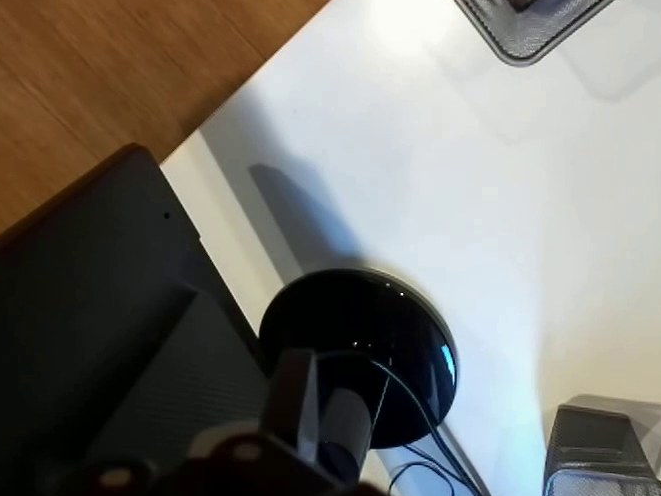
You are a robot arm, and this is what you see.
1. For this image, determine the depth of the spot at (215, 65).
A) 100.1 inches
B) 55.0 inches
B
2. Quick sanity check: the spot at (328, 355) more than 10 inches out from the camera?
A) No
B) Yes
B
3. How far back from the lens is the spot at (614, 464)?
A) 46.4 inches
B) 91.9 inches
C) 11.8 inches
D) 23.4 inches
D
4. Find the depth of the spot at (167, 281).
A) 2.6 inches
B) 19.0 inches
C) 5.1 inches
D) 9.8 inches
B
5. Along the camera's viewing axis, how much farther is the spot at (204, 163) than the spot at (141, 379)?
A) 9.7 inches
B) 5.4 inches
A
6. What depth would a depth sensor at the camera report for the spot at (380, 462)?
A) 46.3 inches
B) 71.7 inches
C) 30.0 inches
C
